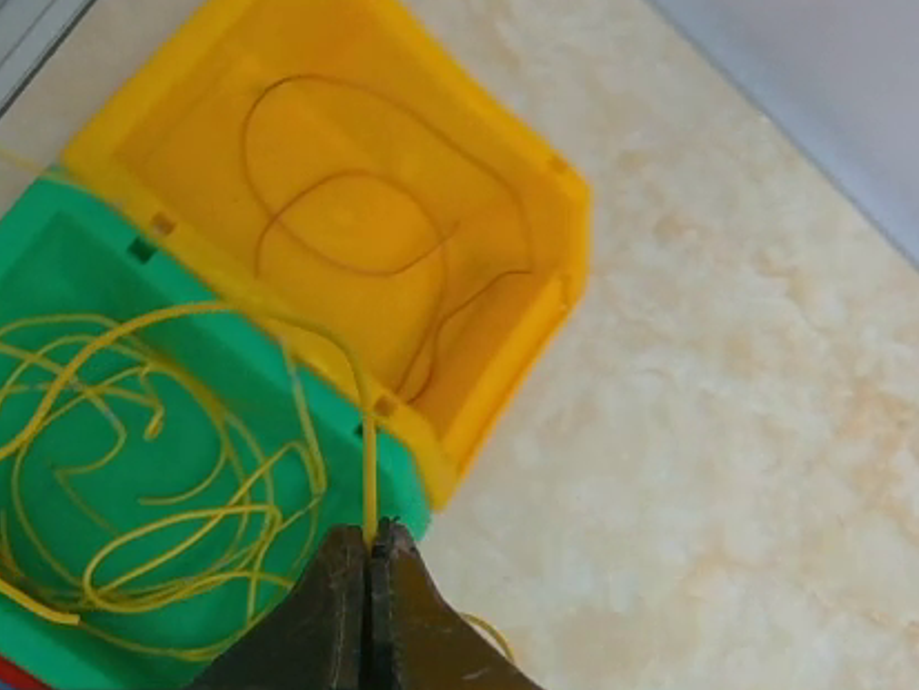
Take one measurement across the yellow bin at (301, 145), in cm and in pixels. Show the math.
Physical span ~ 17.7 cm
Edge pixels: (179, 33), (530, 361)
Apparent span = sqrt((530 - 179)**2 + (361 - 33)**2) = 480 px
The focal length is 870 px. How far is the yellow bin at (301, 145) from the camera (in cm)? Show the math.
Distance from the camera = focal length * physical span / apparent span = 870 * 17.7 / 480 = 32.1 cm
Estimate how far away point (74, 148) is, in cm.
25.1
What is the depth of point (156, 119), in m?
0.270
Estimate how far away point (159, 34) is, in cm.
34.2
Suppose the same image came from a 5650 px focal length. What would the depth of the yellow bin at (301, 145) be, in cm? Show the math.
Distance from the camera = focal length * physical span / apparent span = 5650 * 17.7 / 480 = 208.3 cm
